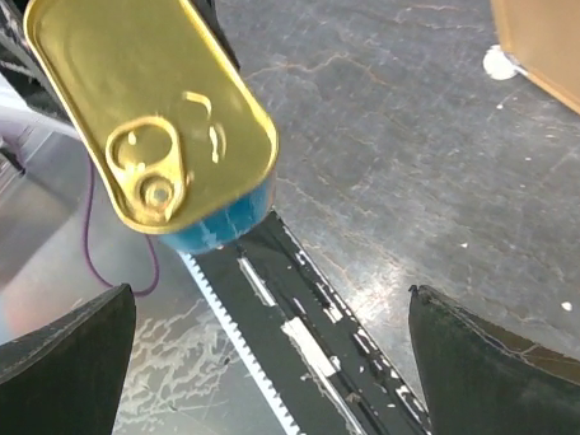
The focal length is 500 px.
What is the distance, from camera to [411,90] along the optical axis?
20.98 inches

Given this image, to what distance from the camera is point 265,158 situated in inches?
5.93

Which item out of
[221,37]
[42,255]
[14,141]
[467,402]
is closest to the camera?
[467,402]

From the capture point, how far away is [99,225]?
0.69 m

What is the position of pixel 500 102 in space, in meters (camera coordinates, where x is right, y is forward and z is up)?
(0.202, 0.487, 0.110)

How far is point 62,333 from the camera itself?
0.10 m

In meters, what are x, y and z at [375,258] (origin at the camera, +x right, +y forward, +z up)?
(0.086, 0.501, -0.042)

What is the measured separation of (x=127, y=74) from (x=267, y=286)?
407mm

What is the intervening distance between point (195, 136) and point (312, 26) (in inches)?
20.19

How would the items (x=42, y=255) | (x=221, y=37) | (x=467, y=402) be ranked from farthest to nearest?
(x=42, y=255) → (x=221, y=37) → (x=467, y=402)

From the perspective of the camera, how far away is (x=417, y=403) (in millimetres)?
446

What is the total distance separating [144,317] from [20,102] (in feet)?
0.93

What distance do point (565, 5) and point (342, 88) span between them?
265mm

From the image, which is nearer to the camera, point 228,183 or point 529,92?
point 228,183

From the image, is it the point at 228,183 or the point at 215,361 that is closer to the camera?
the point at 228,183

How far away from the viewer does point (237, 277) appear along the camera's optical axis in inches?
22.23

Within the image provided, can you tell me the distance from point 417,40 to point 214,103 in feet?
1.48

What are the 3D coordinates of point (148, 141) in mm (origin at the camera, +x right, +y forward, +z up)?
(-43, 150, 23)

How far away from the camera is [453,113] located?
1.658 feet

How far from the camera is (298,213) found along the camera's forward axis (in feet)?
1.82

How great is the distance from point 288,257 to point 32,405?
18.23 inches

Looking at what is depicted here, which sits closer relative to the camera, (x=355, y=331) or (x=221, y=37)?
(x=221, y=37)

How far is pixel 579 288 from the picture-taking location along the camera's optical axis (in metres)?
0.42
